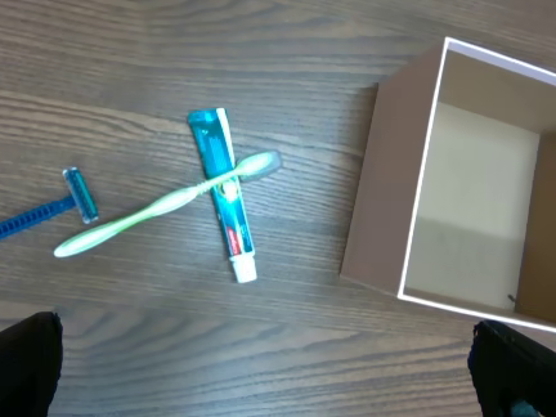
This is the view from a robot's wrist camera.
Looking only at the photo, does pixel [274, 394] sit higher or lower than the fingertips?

Lower

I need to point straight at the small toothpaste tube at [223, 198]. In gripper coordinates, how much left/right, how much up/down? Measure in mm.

36 millimeters to the left, then 85 millimeters down

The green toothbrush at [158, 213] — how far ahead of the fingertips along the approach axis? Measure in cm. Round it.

22 centimeters

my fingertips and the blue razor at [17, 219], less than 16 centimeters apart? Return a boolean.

False

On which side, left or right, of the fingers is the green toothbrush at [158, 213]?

Left

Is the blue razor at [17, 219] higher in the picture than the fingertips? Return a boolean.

True

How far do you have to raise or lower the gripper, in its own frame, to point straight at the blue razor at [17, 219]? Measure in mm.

88 millimeters down

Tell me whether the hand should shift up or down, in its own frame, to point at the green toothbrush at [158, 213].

Down

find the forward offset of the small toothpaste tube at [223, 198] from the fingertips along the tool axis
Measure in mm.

228 millimeters

